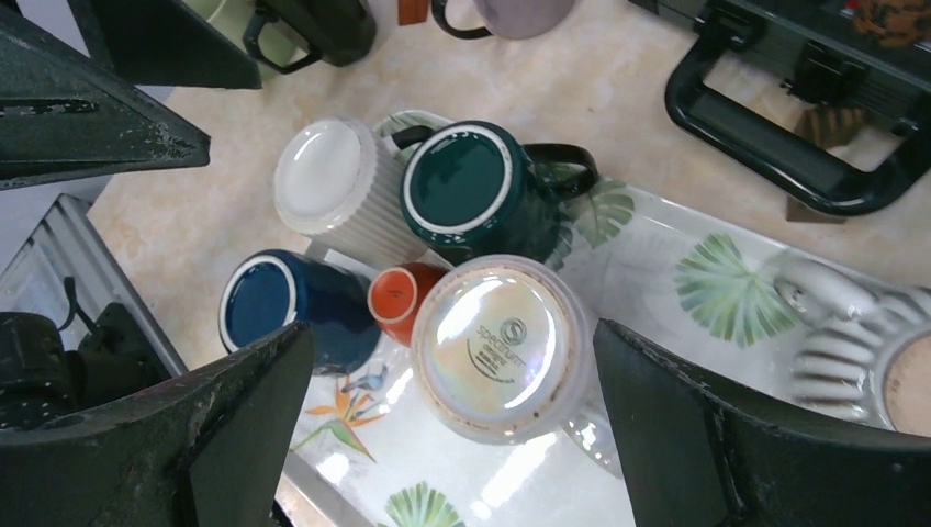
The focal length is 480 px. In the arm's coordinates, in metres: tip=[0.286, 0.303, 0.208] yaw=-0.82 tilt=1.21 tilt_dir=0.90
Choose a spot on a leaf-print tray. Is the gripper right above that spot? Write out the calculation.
Leaf-print tray: pixel (670, 269)
Going straight down, the gripper lands at: (513, 357)
Error right in the picture: about 0.076 m
Error up in the picture: about 0.065 m
Picture right, in the arm's axes = (cos(yaw), sin(yaw)) = (cos(-0.82), sin(-0.82)) = (0.682, -0.731)
Picture up, in the arm's axes = (-sin(yaw), cos(yaw)) = (0.731, 0.682)
Move = error right * picture right + error up * picture up = 0.076 * (0.682, -0.731) + 0.065 * (0.731, 0.682) = (0.099, -0.011) m
Goal = tip + move = (0.286, 0.303) + (0.099, -0.011) = (0.385, 0.292) m
Length of the move = sqrt(0.099^2 + (-0.011)^2) = 0.100 m
Lined up (within 0.02 m)? 0.100 >= 0.02, so no
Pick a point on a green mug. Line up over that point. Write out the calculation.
Green mug: pixel (483, 189)
Going straight down, the gripper lands at: (513, 357)
Error right in the picture: about -0.022 m
Error up in the picture: about 0.098 m
Picture right, in the arm's axes = (cos(yaw), sin(yaw)) = (cos(-0.82), sin(-0.82)) = (0.682, -0.731)
Picture up, in the arm's axes = (-sin(yaw), cos(yaw)) = (0.731, 0.682)
Move = error right * picture right + error up * picture up = -0.022 * (0.682, -0.731) + 0.098 * (0.731, 0.682) = (0.057, 0.083) m
Goal = tip + move = (0.286, 0.303) + (0.057, 0.083) = (0.343, 0.386) m
Length of the move = sqrt(0.057^2 + 0.083^2) = 0.101 m
Lined up to begin with (within 0.02 m)? 0.101 >= 0.02, so no
